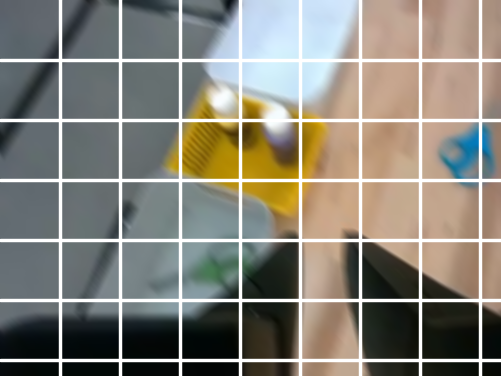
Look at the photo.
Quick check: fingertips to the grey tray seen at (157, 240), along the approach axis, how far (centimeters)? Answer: 24.7
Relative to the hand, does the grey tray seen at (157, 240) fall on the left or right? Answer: left
